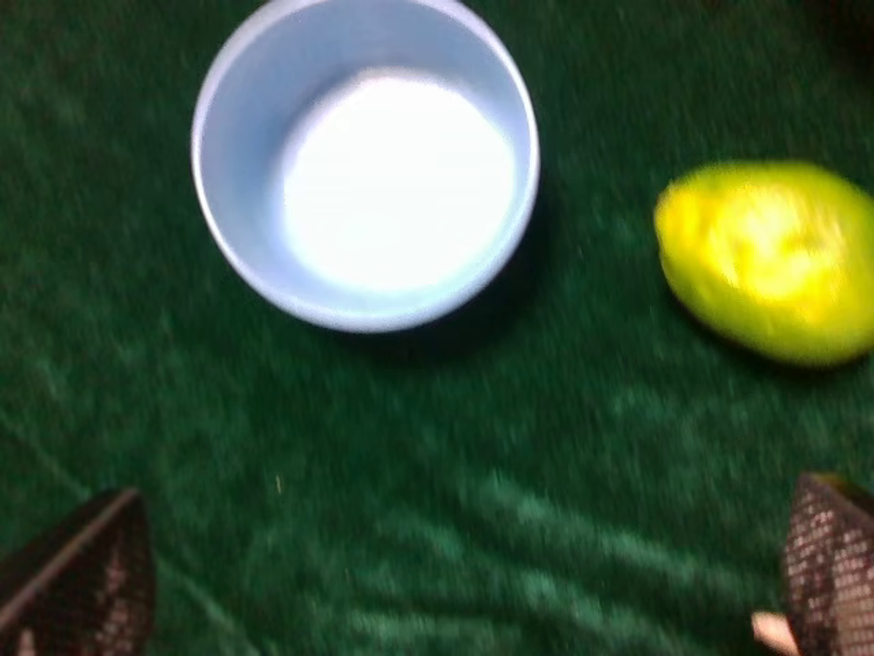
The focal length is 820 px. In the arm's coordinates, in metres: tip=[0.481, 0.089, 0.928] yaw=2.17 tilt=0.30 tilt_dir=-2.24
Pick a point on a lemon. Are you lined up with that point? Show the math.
Lemon: pixel (768, 260)
Where the gripper would land: (492, 354)
Gap right in the image ≈ 0.087 m
Gap up in the image ≈ 0.037 m
Image right, in the arm's axes = (cos(yaw), sin(yaw)) = (cos(2.17), sin(2.17)) = (-0.564, 0.826)
Image up, in the arm's axes = (-sin(yaw), cos(yaw)) = (-0.826, -0.564)
Move = gap right × image right + gap up × image up = 0.087 × (-0.564, 0.826) + 0.037 × (-0.826, -0.564) = (-0.080, 0.051) m
Target = tip + move = (0.481, 0.089) + (-0.080, 0.051) = (0.401, 0.140) m
Distance to move = √((-0.080)² + 0.051²) = 0.095 m
Lined up (within 0.02 m)? 0.095 ≥ 0.02, so no
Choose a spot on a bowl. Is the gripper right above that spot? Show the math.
Bowl: pixel (365, 178)
Where the gripper would land: (492, 354)
Gap right in the image ≈ -0.050 m
Gap up in the image ≈ 0.069 m
Image right, in the arm's axes = (cos(yaw), sin(yaw)) = (cos(2.17), sin(2.17)) = (-0.564, 0.826)
Image up, in the arm's axes = (-sin(yaw), cos(yaw)) = (-0.826, -0.564)
Move = gap right × image right + gap up × image up = -0.050 × (-0.564, 0.826) + 0.069 × (-0.826, -0.564) = (-0.029, -0.080) m
Target = tip + move = (0.481, 0.089) + (-0.029, -0.080) = (0.452, 0.009) m
Distance to move = √((-0.029)² + (-0.080)²) = 0.085 m
Lined up (within 0.02 m)? 0.085 ≥ 0.02, so no
